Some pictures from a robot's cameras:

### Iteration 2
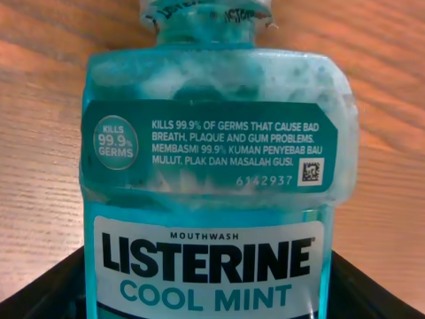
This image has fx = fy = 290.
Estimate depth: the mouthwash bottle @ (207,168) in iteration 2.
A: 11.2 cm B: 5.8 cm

B

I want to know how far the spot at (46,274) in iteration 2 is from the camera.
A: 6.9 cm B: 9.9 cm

A


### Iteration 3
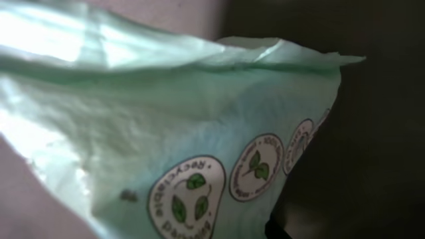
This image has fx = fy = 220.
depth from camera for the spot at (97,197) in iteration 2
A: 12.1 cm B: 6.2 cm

B


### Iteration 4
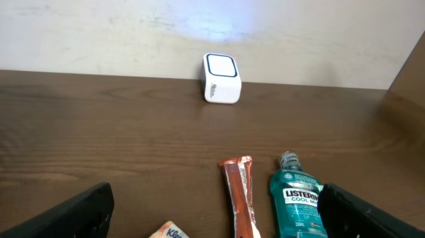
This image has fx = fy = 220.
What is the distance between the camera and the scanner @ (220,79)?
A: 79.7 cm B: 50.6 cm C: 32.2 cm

B

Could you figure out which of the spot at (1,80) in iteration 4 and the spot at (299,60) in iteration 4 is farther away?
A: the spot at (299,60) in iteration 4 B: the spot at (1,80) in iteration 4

A

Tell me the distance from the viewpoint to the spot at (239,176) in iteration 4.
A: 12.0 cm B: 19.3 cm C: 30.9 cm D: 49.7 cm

C

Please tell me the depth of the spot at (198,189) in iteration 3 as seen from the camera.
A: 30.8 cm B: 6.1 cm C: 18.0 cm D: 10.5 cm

B

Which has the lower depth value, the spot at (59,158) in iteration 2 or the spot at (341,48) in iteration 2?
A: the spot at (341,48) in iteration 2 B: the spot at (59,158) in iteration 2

B

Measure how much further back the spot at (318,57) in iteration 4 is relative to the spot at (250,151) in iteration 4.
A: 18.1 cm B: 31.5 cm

B

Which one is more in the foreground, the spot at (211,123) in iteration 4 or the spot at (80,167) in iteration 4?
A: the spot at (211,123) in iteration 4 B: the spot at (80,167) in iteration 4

B

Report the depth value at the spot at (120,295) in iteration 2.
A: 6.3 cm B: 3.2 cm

A

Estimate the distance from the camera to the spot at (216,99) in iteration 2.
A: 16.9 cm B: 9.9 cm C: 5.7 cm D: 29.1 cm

C

